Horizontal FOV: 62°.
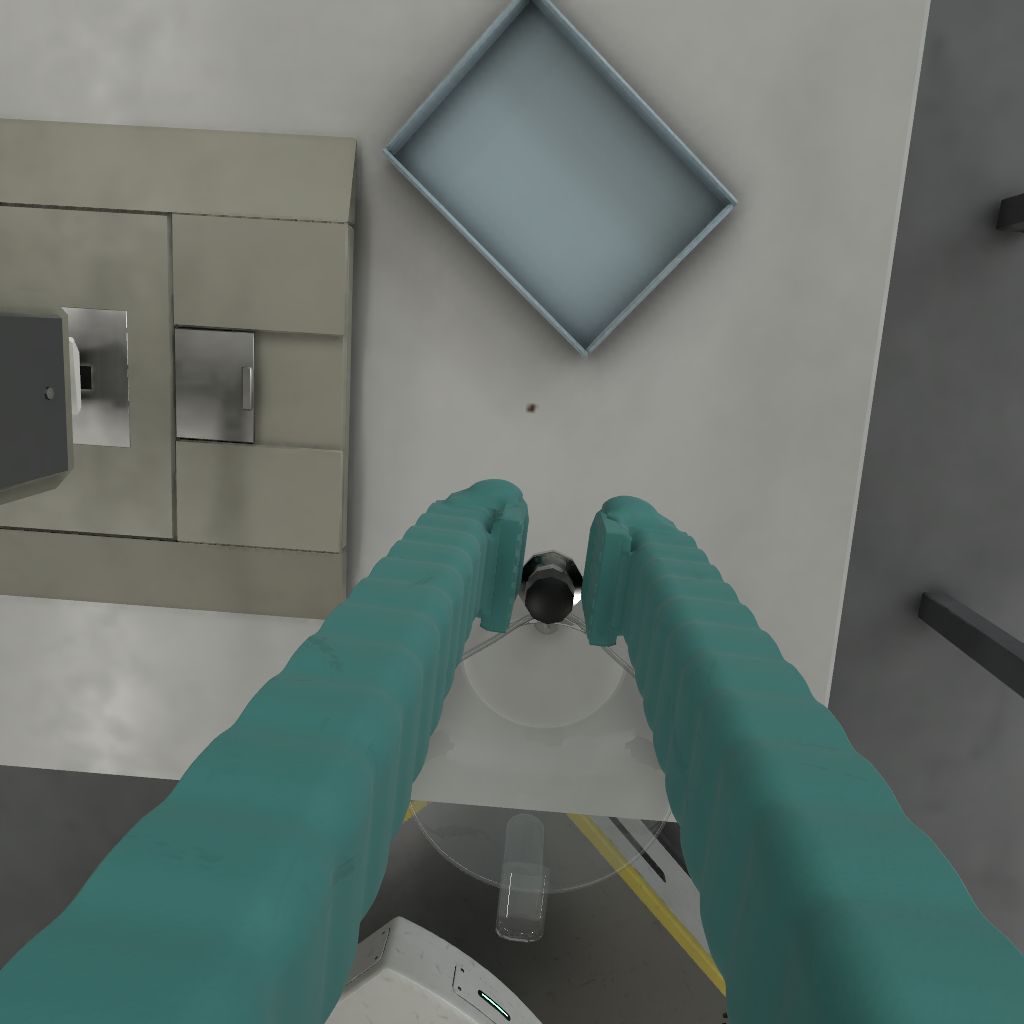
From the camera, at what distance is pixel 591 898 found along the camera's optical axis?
42.29 inches

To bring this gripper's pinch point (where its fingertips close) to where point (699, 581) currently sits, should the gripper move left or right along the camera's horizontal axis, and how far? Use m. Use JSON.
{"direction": "right", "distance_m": 0.034}

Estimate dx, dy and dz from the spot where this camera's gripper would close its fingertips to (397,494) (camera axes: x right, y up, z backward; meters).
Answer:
(-0.081, 0.026, -0.192)

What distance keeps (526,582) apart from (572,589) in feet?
0.058

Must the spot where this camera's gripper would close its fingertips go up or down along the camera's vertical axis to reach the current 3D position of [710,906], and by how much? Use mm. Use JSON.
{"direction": "down", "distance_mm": 42}

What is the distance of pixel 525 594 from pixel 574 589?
1.8cm

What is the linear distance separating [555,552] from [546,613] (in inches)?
1.18

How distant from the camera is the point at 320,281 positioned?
17.99 inches

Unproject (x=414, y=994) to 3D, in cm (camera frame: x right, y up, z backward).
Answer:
(-9.3, -46.2, -82.1)

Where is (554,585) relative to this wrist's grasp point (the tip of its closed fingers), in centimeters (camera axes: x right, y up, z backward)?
(0.0, -0.9, 0.1)

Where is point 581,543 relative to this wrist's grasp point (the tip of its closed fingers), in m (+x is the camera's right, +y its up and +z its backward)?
(0.025, -0.002, -0.192)

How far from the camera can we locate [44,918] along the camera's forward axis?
1449 millimetres

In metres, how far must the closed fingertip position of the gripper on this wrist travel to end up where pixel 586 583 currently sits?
0.014

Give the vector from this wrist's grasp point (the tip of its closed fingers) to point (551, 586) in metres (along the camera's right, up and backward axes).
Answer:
(-0.001, -0.010, 0.002)

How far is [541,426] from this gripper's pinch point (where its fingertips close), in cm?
19.1

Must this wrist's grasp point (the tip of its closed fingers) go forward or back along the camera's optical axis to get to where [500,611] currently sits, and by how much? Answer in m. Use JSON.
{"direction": "back", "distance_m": 0.030}

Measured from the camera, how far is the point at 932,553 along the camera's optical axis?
124.8 cm

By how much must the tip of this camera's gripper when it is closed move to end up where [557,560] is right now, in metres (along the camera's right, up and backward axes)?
(0.002, -0.002, -0.018)

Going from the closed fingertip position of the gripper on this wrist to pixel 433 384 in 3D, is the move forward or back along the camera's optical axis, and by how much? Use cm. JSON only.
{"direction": "forward", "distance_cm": 17.8}

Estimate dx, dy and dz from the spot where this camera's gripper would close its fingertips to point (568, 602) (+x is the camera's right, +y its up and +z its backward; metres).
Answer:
(0.005, -0.016, 0.000)
